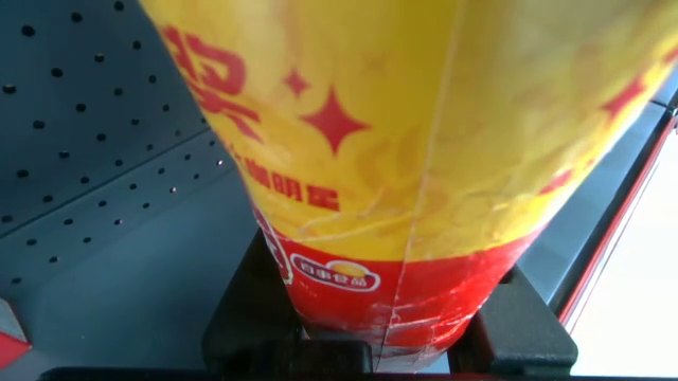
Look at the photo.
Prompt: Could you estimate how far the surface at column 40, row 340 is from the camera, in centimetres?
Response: Approximately 21.8 cm

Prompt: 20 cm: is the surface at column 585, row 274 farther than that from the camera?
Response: Yes

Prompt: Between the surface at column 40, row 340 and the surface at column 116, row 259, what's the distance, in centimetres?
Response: Approximately 6.3 cm

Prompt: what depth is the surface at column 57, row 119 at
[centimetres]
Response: Approximately 20.5 cm

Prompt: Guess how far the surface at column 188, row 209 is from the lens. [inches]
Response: Approximately 11.4 in

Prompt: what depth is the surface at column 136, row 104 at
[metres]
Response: Approximately 0.232 m

